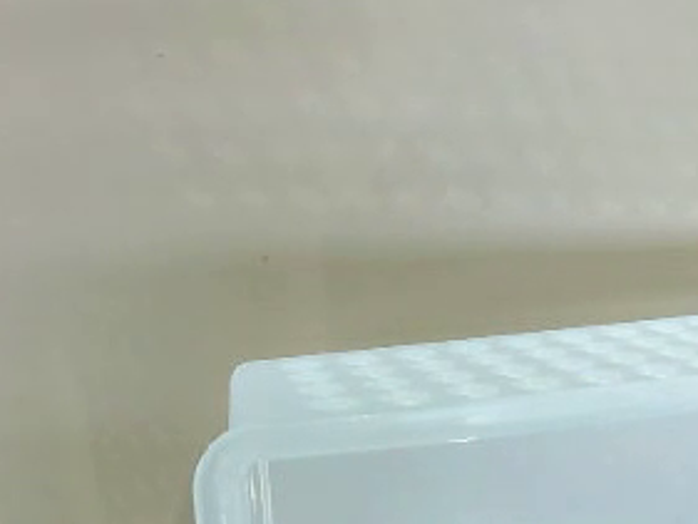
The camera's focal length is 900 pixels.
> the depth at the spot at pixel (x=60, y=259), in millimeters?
204 mm
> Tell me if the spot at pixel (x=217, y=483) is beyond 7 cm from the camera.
yes
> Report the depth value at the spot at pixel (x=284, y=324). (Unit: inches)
8.4 in
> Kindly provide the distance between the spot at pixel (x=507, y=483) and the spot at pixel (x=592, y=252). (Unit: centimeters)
6.0 cm
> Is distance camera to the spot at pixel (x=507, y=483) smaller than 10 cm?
no
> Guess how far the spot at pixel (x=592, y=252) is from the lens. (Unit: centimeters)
21.9 cm
